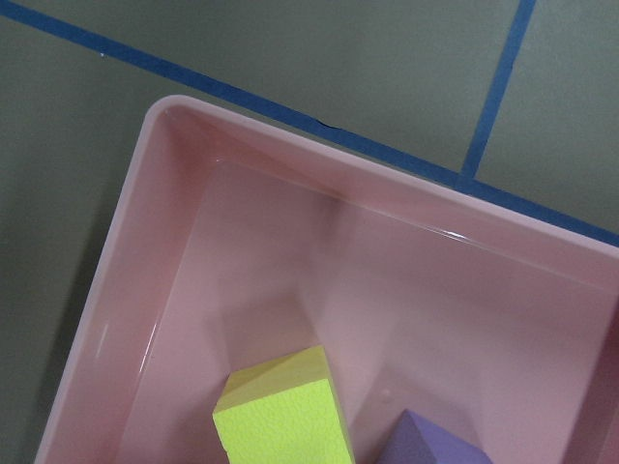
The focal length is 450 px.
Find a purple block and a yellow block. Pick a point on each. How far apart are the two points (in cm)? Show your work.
Purple block: pixel (435, 448), depth: about 24.9 cm
Yellow block: pixel (281, 417), depth: about 22.8 cm
Offset across the image: about 8.8 cm
Depth offset = 24.9 - 22.8 = 2.1 cm
Straight-line distance = sqrt(offset across the image^2 + depth offset^2) = sqrt(8.8^2 + 2.1^2) = 9.0 cm
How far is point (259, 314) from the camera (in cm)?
28.9
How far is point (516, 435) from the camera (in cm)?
29.5
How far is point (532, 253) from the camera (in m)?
0.273
